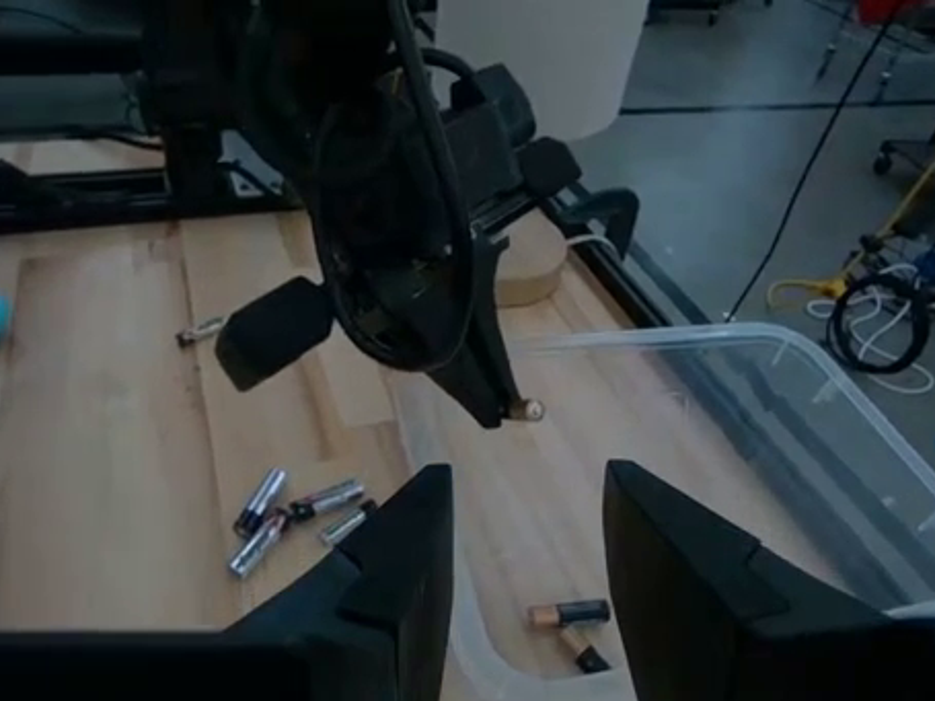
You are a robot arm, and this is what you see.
[INFO] left/right shift for the black-and-silver battery seen at (x=272, y=484): 0.130 m to the left
[INFO] the black-and-silver battery seen at (x=272, y=484) depth along approach from fingertips: 0.292 m
